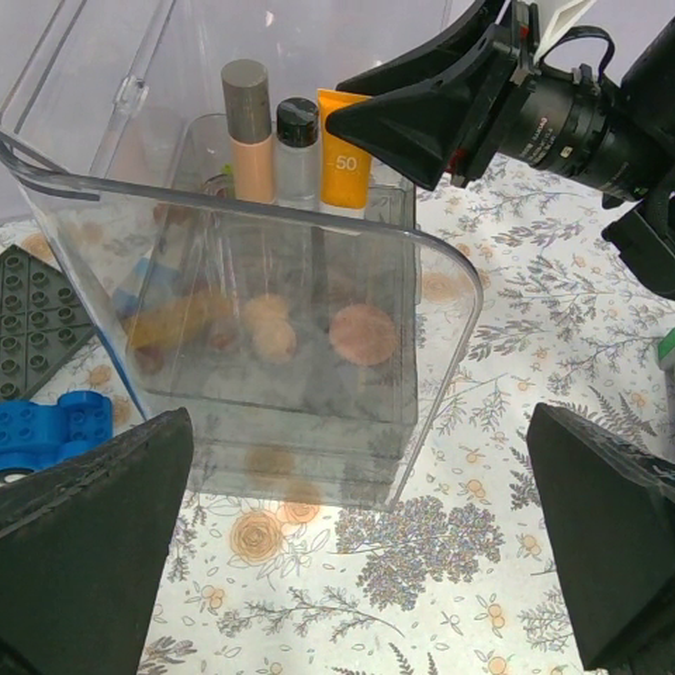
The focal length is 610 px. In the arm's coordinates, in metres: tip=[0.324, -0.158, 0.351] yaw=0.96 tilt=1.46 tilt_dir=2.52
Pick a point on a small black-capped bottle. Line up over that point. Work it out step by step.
Small black-capped bottle: at (297, 137)
Spot straight below the gripper: (320, 631)
Error right in the picture ≈ -0.036 m
Error up in the picture ≈ 0.285 m
Picture right, in the arm's axes = (cos(yaw), sin(yaw)) = (cos(0.96), sin(0.96)) = (0.574, 0.819)
Picture up, in the arm's axes = (-sin(yaw), cos(yaw)) = (-0.819, 0.574)
Move = error right · picture right + error up · picture up = -0.036 · (0.574, 0.819) + 0.285 · (-0.819, 0.574) = (-0.254, 0.134) m
Target = tip + move = (0.324, -0.158) + (-0.254, 0.134) = (0.070, -0.024) m
Distance to move = √((-0.254)² + 0.134²) = 0.287 m
Lined up to begin with (within 0.02 m)? 0.287 ≥ 0.02, so no
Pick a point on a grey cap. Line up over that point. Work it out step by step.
Grey cap: at (249, 130)
Spot straight below the gripper: (320, 631)
Error right in the picture ≈ -0.069 m
Error up in the picture ≈ 0.283 m
Picture right, in the arm's axes = (cos(yaw), sin(yaw)) = (cos(0.96), sin(0.96)) = (0.574, 0.819)
Picture up, in the arm's axes = (-sin(yaw), cos(yaw)) = (-0.819, 0.574)
Move = error right · picture right + error up · picture up = -0.069 · (0.574, 0.819) + 0.283 · (-0.819, 0.574) = (-0.271, 0.106) m
Target = tip + move = (0.324, -0.158) + (-0.271, 0.106) = (0.053, -0.052) m
Distance to move = √((-0.271)² + 0.106²) = 0.291 m
Lined up to begin with (within 0.02 m)? 0.291 ≥ 0.02, so no
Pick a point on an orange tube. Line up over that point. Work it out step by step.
Orange tube: at (342, 159)
Spot straight below the gripper: (320, 631)
Error right in the picture ≈ -0.003 m
Error up in the picture ≈ 0.270 m
Picture right, in the arm's axes = (cos(yaw), sin(yaw)) = (cos(0.96), sin(0.96)) = (0.574, 0.819)
Picture up, in the arm's axes = (-sin(yaw), cos(yaw)) = (-0.819, 0.574)
Move = error right · picture right + error up · picture up = -0.003 · (0.574, 0.819) + 0.270 · (-0.819, 0.574) = (-0.223, 0.153) m
Target = tip + move = (0.324, -0.158) + (-0.223, 0.153) = (0.101, -0.005) m
Distance to move = √((-0.223)² + 0.153²) = 0.270 m
Lined up to begin with (within 0.02 m)? 0.270 ≥ 0.02, so no
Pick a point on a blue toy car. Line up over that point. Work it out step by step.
Blue toy car: at (44, 433)
Spot straight below the gripper: (320, 631)
Error right in the picture ≈ -0.215 m
Error up in the picture ≈ 0.125 m
Picture right, in the arm's axes = (cos(yaw), sin(yaw)) = (cos(0.96), sin(0.96)) = (0.574, 0.819)
Picture up, in the arm's axes = (-sin(yaw), cos(yaw)) = (-0.819, 0.574)
Move = error right · picture right + error up · picture up = -0.215 · (0.574, 0.819) + 0.125 · (-0.819, 0.574) = (-0.226, -0.104) m
Target = tip + move = (0.324, -0.158) + (-0.226, -0.104) = (0.098, -0.262) m
Distance to move = √((-0.226)² + (-0.104)²) = 0.249 m
Lined up to begin with (within 0.02 m)? 0.249 ≥ 0.02, so no
